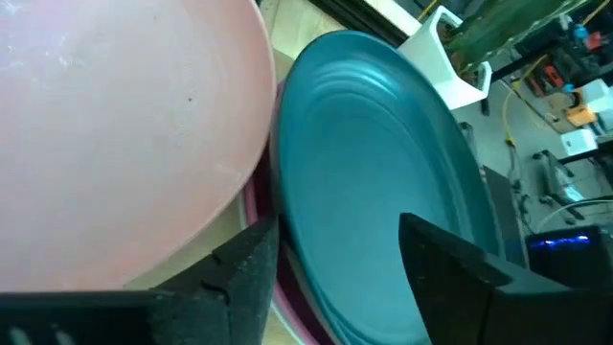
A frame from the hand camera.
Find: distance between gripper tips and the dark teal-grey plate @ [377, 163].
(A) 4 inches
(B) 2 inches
A
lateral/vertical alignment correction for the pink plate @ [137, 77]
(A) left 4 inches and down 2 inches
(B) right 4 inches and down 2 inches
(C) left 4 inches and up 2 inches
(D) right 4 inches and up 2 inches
C
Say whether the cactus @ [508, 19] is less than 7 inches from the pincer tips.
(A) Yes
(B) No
B
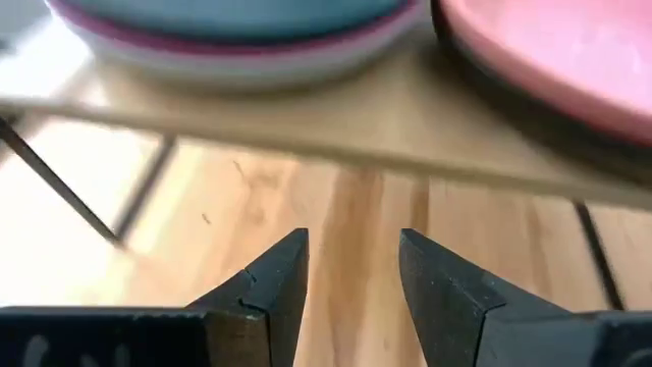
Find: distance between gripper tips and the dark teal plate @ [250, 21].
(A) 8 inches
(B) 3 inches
B
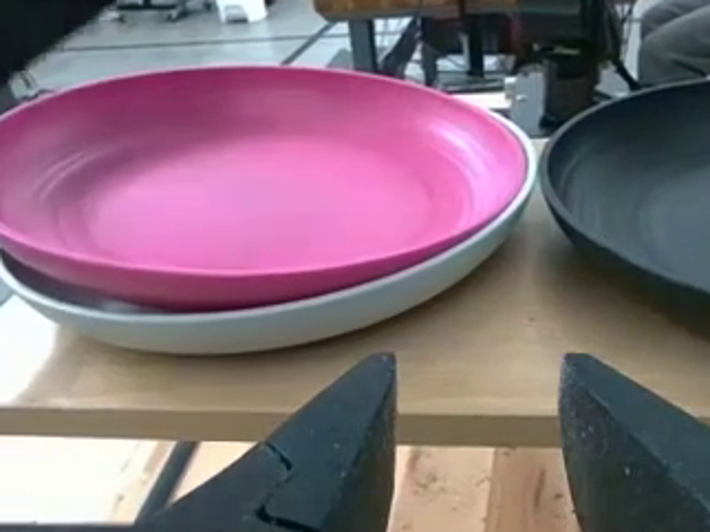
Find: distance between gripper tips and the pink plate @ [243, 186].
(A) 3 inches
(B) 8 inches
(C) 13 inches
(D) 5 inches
B
